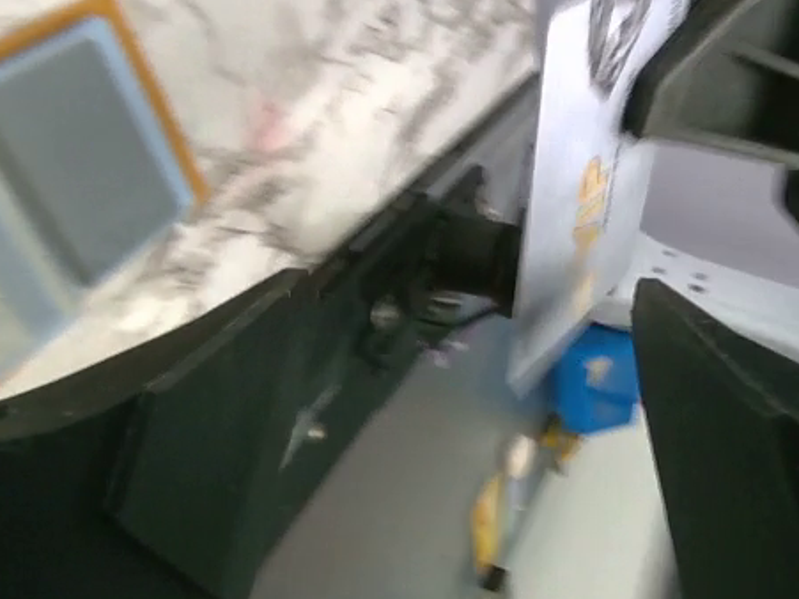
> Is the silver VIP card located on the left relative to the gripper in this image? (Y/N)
N
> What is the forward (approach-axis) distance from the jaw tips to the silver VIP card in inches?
0.6 inches
